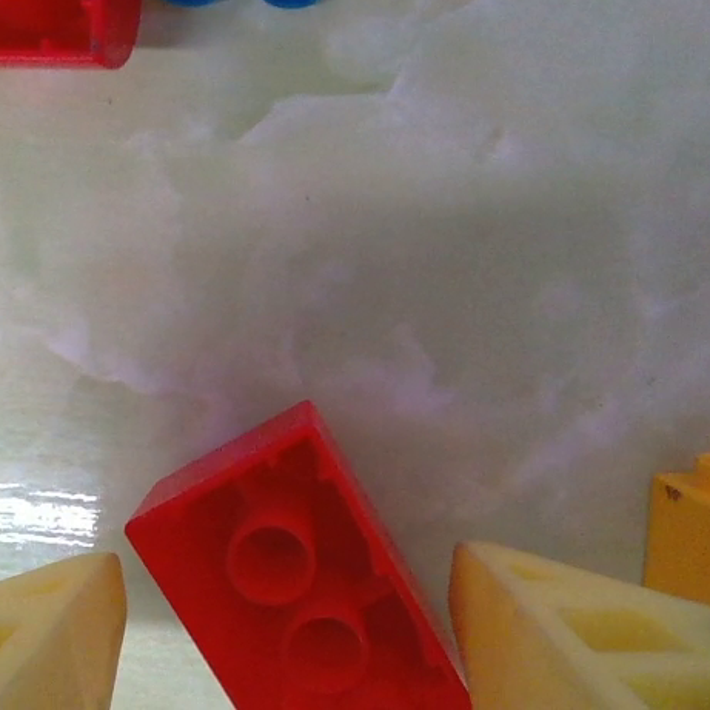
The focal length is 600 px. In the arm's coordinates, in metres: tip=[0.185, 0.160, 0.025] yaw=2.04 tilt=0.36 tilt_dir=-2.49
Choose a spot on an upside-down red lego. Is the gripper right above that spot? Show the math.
Upside-down red lego: pixel (310, 595)
Where the gripper would land: (286, 576)
Offset right in the picture ~ 0.004 m
Offset up in the picture ~ -0.002 m
Picture right, in the arm's axes = (cos(yaw), sin(yaw)) = (cos(2.04), sin(2.04)) = (-0.452, 0.892)
Picture up, in the arm's axes = (-sin(yaw), cos(yaw)) = (-0.892, -0.452)
Move = offset right * picture right + offset up * picture up = 0.004 * (-0.452, 0.892) + (-0.002) * (-0.892, -0.452) = (0.000, 0.004) m
Goal = tip + move = (0.185, 0.160) + (0.000, 0.004) = (0.185, 0.164) m
Length of the move = sqrt(0.000**2 + 0.004**2) = 0.004 m
Lined up (within 0.02 m)? 0.004 < 0.02, so yes
